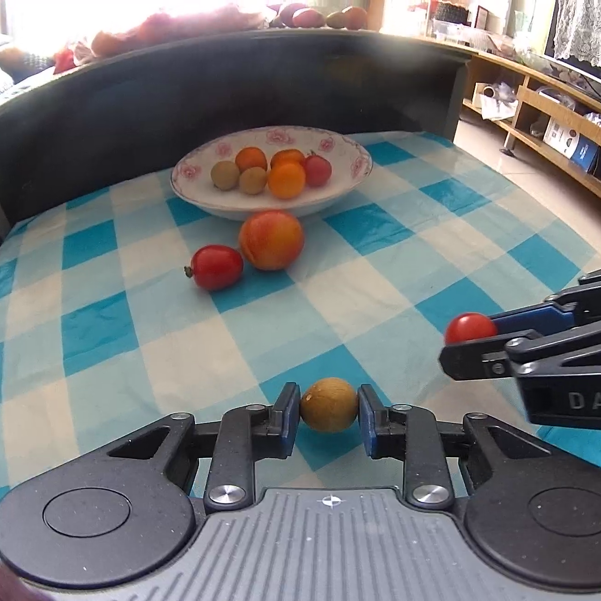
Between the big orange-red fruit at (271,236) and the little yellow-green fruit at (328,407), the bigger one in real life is the big orange-red fruit.
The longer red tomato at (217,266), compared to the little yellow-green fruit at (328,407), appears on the left side in the image.
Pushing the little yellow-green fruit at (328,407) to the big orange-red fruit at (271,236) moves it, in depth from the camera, farther
